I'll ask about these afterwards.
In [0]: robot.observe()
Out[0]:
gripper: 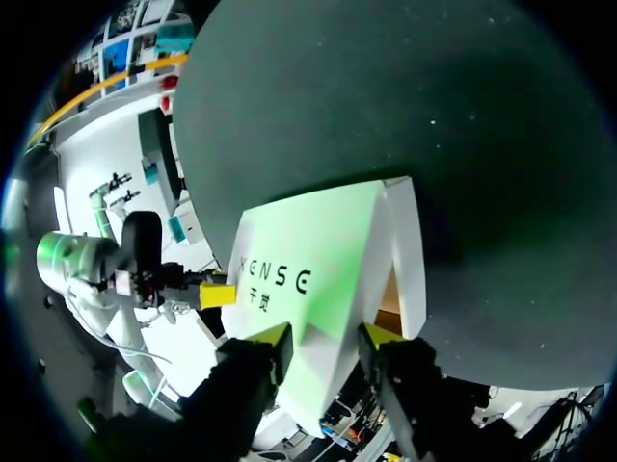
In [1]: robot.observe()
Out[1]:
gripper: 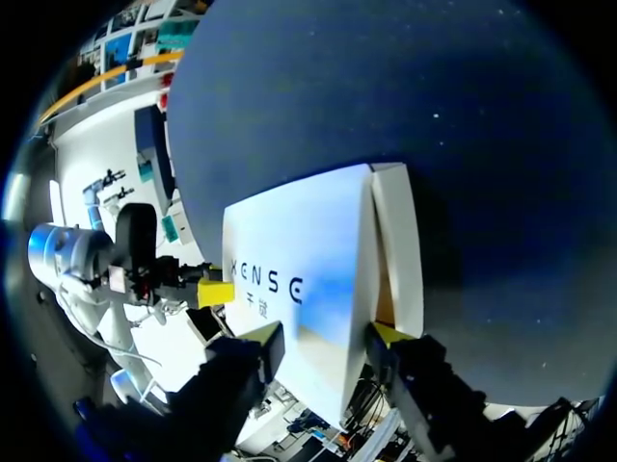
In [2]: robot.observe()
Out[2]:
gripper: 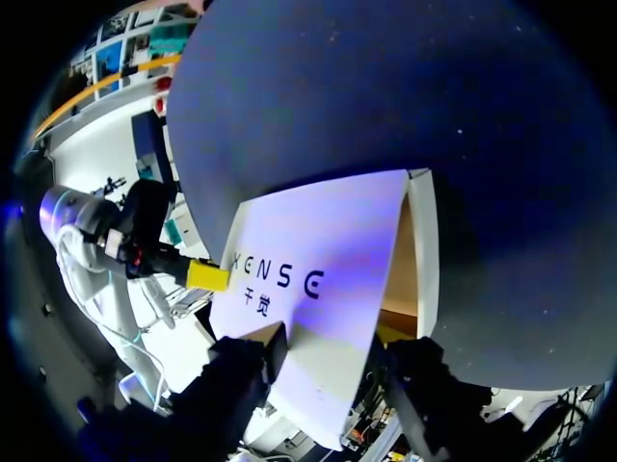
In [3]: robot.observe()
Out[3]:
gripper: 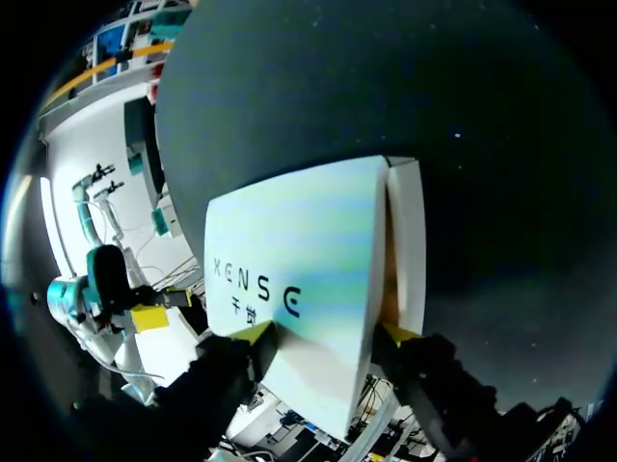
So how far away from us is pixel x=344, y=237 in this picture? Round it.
About 0.09 m.

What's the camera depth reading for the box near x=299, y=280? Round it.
About 0.10 m.

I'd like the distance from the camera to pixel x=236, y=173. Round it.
About 0.20 m.

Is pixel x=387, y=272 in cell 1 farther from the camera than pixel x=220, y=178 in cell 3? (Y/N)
N.

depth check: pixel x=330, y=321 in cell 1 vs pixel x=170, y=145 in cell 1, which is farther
Pixel x=170, y=145 in cell 1.

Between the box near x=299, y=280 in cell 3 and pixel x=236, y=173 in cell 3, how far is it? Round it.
About 0.17 m.

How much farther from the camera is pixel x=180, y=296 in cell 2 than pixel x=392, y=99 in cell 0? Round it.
1.47 m.

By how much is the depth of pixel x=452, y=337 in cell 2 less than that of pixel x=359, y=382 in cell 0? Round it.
1.08 m.

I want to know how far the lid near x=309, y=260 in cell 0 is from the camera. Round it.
About 0.15 m.

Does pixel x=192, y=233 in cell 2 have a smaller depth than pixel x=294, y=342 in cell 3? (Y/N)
N.

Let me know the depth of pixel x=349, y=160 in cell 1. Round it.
About 0.13 m.

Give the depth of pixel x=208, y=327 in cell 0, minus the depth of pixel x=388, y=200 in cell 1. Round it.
1.48 m.

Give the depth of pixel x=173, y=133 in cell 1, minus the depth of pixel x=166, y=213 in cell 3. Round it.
-1.60 m.

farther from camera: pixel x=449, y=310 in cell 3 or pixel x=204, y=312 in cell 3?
Pixel x=204, y=312 in cell 3.

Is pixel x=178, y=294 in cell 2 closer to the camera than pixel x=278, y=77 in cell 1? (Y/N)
N.

